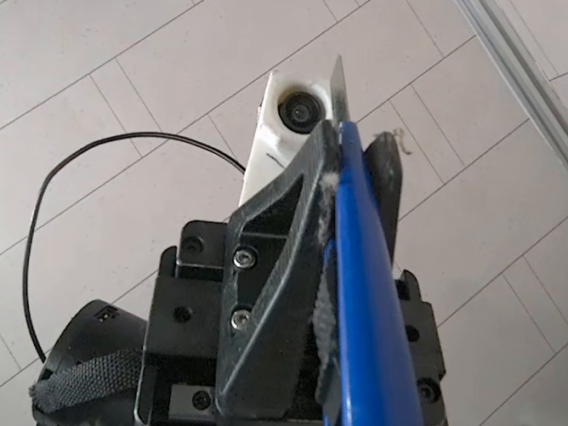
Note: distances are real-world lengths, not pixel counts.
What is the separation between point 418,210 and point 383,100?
144 mm

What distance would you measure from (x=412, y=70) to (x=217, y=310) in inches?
24.84

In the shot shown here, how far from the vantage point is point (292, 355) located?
6.63 inches

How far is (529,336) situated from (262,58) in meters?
0.491

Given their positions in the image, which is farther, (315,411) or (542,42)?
(542,42)

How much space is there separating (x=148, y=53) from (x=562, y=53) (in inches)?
20.93

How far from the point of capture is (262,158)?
0.827 feet

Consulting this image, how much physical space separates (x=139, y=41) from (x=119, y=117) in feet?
0.319

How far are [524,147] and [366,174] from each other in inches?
28.15

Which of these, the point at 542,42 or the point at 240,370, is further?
the point at 542,42

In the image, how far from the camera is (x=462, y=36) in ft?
2.548

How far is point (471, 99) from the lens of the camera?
2.546 ft

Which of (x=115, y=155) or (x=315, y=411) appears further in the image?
(x=115, y=155)

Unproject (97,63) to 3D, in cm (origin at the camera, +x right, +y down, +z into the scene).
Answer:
(-24.0, -18.0, 71.9)

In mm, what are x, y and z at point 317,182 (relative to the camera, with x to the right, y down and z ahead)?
(8, -8, 145)

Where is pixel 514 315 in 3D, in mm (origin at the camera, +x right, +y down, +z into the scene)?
(302, 123, 773)

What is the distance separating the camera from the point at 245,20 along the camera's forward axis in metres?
0.743

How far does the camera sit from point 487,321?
0.769 meters

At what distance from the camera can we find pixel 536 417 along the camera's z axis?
0.772 metres

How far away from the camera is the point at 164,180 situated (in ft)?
2.379

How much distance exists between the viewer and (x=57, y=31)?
2.341ft
